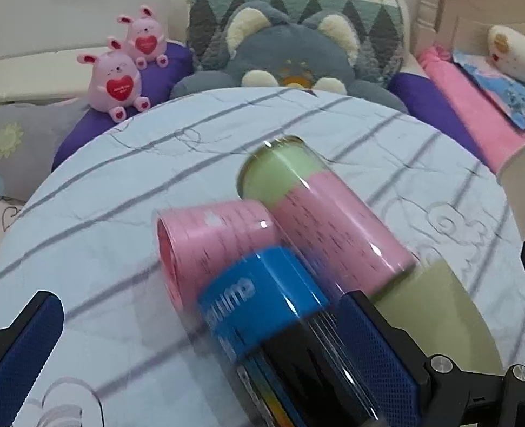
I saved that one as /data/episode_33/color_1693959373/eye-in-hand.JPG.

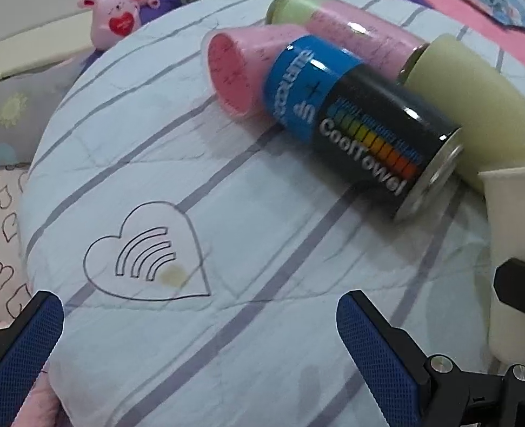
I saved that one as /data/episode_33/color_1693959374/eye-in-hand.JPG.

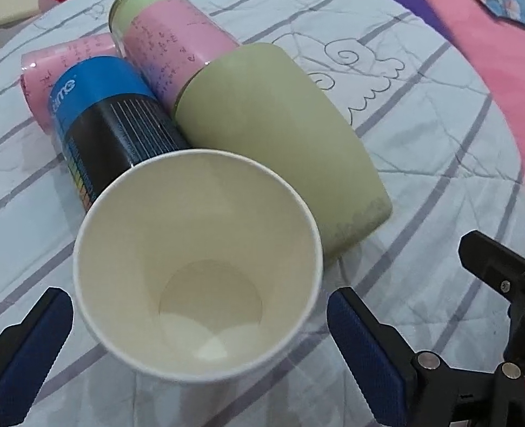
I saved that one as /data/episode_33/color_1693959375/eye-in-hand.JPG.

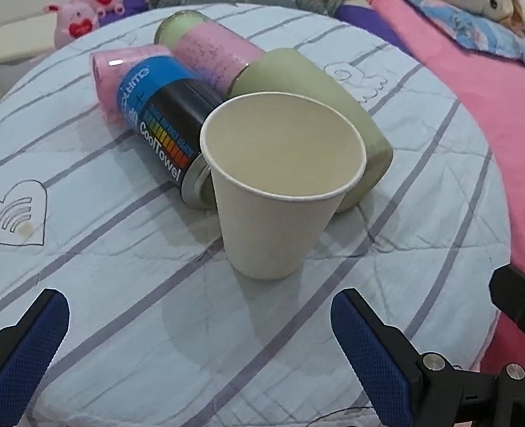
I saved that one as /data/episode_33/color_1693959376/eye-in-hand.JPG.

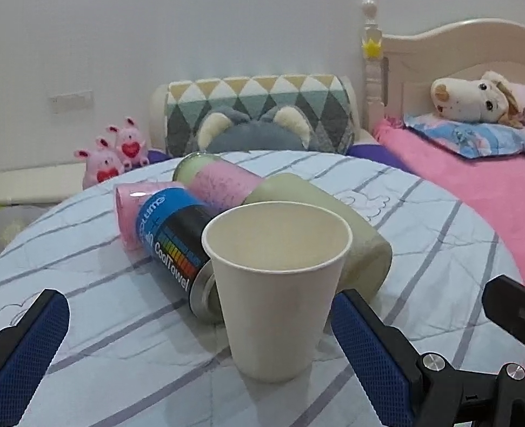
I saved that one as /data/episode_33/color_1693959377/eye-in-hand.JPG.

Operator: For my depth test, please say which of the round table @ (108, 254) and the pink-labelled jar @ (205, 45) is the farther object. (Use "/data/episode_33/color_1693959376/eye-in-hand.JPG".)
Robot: My answer is the pink-labelled jar.
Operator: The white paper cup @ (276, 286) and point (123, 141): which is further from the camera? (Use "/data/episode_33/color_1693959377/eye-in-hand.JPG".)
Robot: I think point (123, 141).
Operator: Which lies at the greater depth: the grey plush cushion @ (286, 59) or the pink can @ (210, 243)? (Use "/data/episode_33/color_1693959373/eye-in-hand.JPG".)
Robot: The more distant is the grey plush cushion.
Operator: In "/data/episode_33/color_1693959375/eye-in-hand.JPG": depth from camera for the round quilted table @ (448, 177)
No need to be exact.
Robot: Its depth is about 21 centimetres.
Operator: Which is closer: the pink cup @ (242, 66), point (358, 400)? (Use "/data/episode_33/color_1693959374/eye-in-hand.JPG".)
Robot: Point (358, 400).
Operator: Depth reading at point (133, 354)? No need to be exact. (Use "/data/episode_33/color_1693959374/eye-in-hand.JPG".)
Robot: Depth: 14 centimetres.
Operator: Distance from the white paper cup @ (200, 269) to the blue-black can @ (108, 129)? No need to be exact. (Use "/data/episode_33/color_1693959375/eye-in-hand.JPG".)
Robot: That's roughly 9 centimetres.
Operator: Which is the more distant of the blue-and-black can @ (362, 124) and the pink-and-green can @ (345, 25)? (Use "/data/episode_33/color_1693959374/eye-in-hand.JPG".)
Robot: The pink-and-green can sits farther back.
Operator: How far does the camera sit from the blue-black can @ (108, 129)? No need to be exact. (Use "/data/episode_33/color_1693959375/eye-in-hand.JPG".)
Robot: 14 centimetres from the camera.
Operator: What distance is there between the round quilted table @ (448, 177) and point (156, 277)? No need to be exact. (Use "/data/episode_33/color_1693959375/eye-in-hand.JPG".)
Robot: roughly 20 centimetres
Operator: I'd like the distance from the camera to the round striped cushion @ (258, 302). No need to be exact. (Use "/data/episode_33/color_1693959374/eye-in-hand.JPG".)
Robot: Roughly 15 centimetres.
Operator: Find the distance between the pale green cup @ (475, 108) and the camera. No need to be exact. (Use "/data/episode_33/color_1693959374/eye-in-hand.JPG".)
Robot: Estimated at 16 centimetres.
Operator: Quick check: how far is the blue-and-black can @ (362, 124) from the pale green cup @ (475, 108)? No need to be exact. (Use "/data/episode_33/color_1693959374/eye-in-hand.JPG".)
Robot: It's about 8 centimetres.
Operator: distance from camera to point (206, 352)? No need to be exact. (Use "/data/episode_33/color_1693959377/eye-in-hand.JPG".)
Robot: That's 19 centimetres.
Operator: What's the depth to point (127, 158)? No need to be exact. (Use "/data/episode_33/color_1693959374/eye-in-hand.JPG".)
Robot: 21 centimetres, roughly.
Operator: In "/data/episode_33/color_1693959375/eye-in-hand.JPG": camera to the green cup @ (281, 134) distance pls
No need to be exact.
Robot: Approximately 14 centimetres.
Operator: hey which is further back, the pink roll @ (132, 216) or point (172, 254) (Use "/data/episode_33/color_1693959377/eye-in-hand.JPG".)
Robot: the pink roll @ (132, 216)
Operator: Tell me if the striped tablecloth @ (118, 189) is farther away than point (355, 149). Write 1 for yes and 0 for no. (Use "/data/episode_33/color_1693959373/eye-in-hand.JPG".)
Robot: 0
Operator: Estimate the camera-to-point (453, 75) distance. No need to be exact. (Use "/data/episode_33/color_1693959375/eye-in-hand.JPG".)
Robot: Estimated at 26 centimetres.
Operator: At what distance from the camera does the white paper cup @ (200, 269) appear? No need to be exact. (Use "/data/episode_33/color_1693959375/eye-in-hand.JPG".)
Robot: Around 17 centimetres.
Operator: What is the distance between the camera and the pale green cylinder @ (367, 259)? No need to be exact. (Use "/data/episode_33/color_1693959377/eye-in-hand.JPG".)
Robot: The camera is 20 centimetres from the pale green cylinder @ (367, 259).
